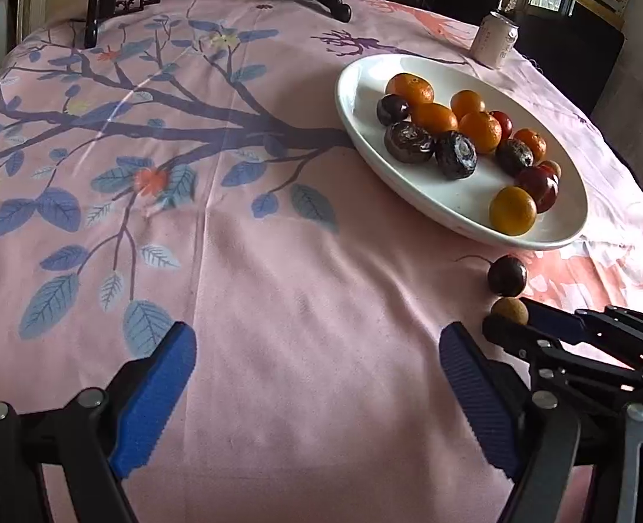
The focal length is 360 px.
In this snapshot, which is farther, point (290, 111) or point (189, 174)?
point (290, 111)

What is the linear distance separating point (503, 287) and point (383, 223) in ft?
0.29

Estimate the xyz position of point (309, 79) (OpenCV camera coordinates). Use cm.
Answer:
(-1.1, -17.6, 31.9)

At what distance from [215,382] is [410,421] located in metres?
0.10

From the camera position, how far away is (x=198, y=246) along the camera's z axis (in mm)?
197

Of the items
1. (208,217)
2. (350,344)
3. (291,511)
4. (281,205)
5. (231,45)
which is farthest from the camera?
(231,45)

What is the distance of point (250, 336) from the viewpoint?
176 mm

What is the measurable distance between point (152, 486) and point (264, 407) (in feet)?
0.22

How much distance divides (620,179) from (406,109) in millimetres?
360

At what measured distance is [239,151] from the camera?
9.76 inches

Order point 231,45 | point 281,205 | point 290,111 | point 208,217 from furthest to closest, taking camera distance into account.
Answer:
point 231,45, point 290,111, point 281,205, point 208,217

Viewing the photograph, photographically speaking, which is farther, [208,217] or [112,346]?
[208,217]

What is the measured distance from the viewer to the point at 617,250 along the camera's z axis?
28.6 centimetres

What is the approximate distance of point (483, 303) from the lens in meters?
0.22

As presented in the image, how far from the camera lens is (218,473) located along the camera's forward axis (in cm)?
13.5

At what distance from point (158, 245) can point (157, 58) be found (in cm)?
24.7

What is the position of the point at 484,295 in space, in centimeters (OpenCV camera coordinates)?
(10.7, 2.4, 22.1)

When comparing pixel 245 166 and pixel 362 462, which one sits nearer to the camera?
pixel 362 462

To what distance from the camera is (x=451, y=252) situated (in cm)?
23.7

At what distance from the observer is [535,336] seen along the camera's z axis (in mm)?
166

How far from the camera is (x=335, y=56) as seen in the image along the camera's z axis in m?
0.36

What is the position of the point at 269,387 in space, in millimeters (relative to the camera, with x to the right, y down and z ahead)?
(-24, 60, 164)

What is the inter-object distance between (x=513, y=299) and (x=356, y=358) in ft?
0.34
